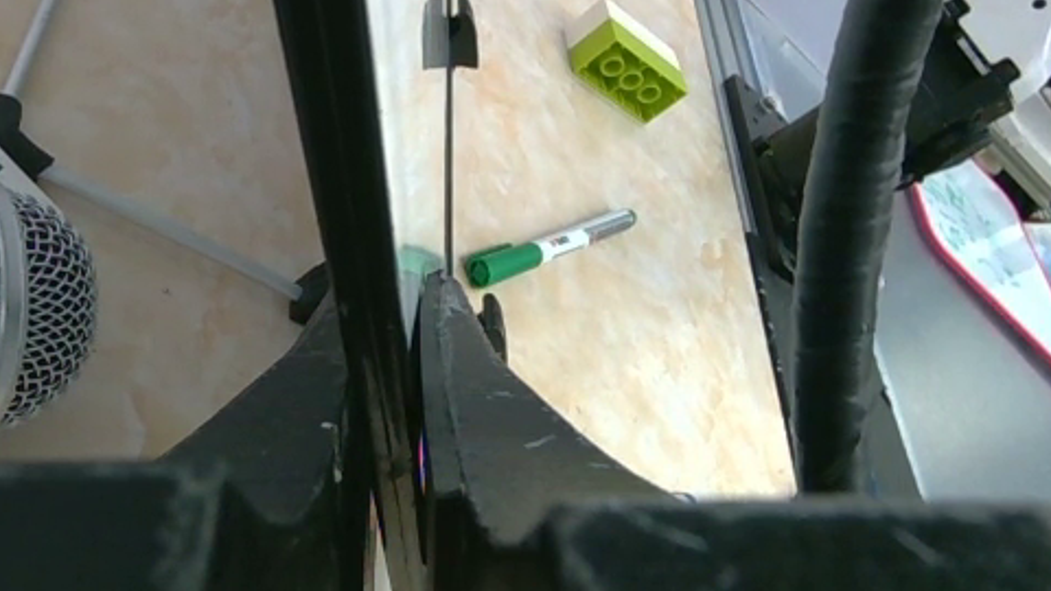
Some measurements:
Sliding the green toy brick located at (627, 64) over to the smaller green marker located at (504, 261) would move it in the image in this vertical direction: down.
The depth of the green toy brick located at (627, 64) relative to the smaller green marker located at (504, 261), from the camera's perspective: farther.
